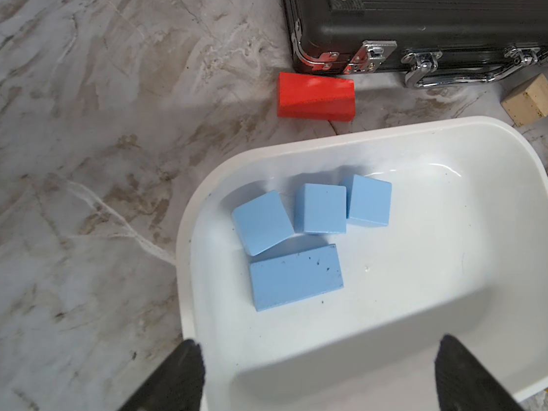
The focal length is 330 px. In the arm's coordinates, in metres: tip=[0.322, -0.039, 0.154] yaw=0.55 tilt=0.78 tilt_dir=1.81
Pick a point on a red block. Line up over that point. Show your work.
Red block: at (314, 97)
Going straight down, the gripper lands at: (264, 301)
Error right in the image ≈ 0.032 m
Error up in the image ≈ 0.134 m
Image right, in the arm's axes = (cos(yaw), sin(yaw)) = (cos(0.55), sin(0.55)) = (0.853, 0.523)
Image up, in the arm's axes = (-sin(yaw), cos(yaw)) = (-0.523, 0.853)
Move = error right × image right + error up × image up = 0.032 × (0.853, 0.523) + 0.134 × (-0.523, 0.853) = (-0.043, 0.131) m
Goal = tip + move = (0.322, -0.039) + (-0.043, 0.131) = (0.279, 0.092) m
Length of the move = √((-0.043)² + 0.131²) = 0.138 m
Lined up before the move (within 0.02 m)? 0.138 ≥ 0.02, so no
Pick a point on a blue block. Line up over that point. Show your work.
Blue block: at (291, 278)
Going straight down, the gripper lands at: (264, 301)
Error right in the image ≈ 0.017 m
Error up in the image ≈ 0.013 m
Image right, in the arm's axes = (cos(yaw), sin(yaw)) = (cos(0.55), sin(0.55)) = (0.853, 0.523)
Image up, in the arm's axes = (-sin(yaw), cos(yaw)) = (-0.523, 0.853)
Move = error right × image right + error up × image up = 0.017 × (0.853, 0.523) + 0.013 × (-0.523, 0.853) = (0.008, 0.020) m
Goal = tip + move = (0.322, -0.039) + (0.008, 0.020) = (0.330, -0.019) m
Length of the move = √(0.008² + 0.020²) = 0.022 m
Lined up before the move (within 0.02 m)? 0.022 ≥ 0.02, so no
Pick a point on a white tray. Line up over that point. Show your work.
White tray: at (320, 368)
Going straight down, the gripper lands at: (264, 301)
Error right in the image ≈ 0.042 m
Error up in the image ≈ -0.044 m
Image right, in the arm's axes = (cos(yaw), sin(yaw)) = (cos(0.55), sin(0.55)) = (0.853, 0.523)
Image up, in the arm's axes = (-sin(yaw), cos(yaw)) = (-0.523, 0.853)
Move = error right × image right + error up × image up = 0.042 × (0.853, 0.523) + (-0.044) × (-0.523, 0.853) = (0.059, -0.016) m
Goal = tip + move = (0.322, -0.039) + (0.059, -0.016) = (0.381, -0.055) m
Length of the move = √(0.059² + (-0.016)²) = 0.061 m
Lined up before the move (within 0.02 m)? 0.061 ≥ 0.02, so no
